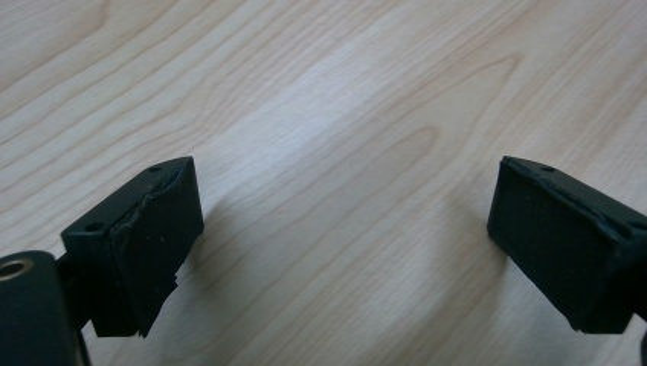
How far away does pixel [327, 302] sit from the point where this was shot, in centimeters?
9.2

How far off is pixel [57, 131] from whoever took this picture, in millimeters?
112

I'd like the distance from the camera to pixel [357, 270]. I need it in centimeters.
9.5

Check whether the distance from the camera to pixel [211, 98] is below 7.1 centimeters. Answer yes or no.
no

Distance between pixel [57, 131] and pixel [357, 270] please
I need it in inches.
4.4

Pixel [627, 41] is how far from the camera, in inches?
5.1

